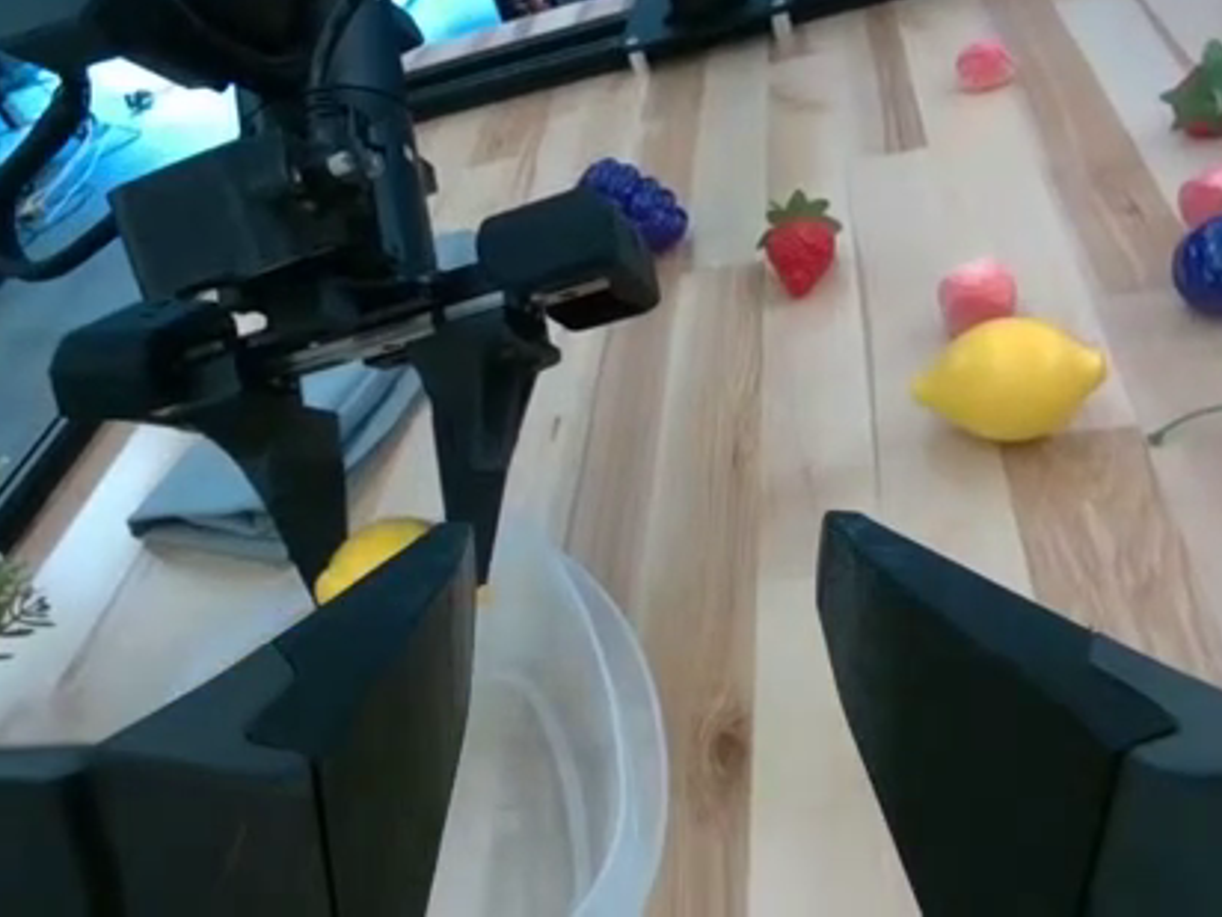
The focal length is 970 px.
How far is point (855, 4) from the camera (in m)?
0.690
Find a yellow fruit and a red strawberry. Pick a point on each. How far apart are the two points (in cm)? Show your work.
Yellow fruit: at (1012, 378), depth ≈ 33.2 cm
Red strawberry: at (796, 238), depth ≈ 44.9 cm
Offset in the image plane ≈ 8.1 cm
Depth offset = 44.9 − 33.2 = 11.7 cm
Straight-line distance = √(offset in the image plane² + depth offset²) = √(8.1² + 11.7²) = 14.2 cm
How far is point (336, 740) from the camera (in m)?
0.061
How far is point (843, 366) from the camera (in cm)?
41.3
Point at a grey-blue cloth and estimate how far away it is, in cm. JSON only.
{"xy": [203, 514], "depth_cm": 44.5}
